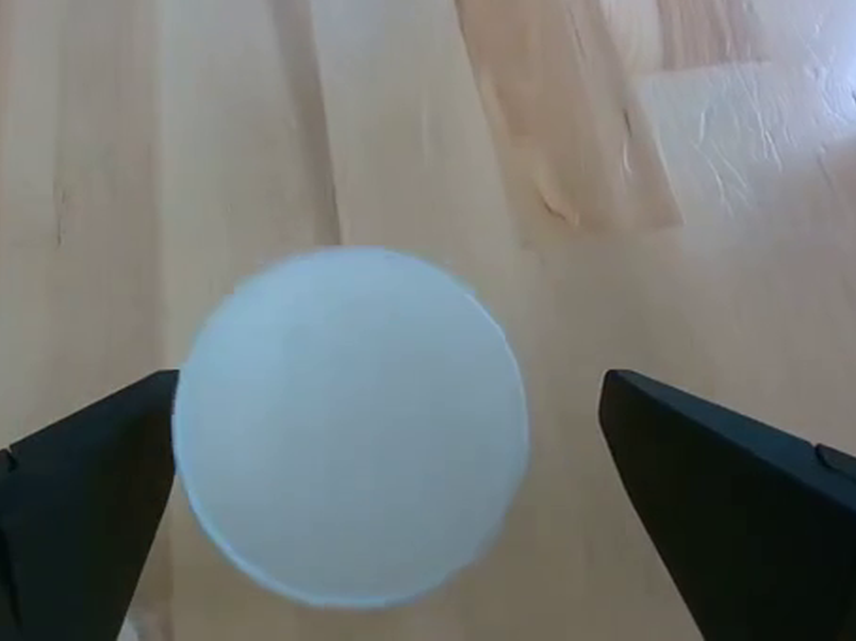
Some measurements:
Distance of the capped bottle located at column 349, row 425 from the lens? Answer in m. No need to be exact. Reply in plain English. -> From where the picture was taken, the capped bottle located at column 349, row 425 is about 0.08 metres away.
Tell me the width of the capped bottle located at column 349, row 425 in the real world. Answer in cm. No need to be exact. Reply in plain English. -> Width-wise, the capped bottle located at column 349, row 425 comes in at 5 centimetres.
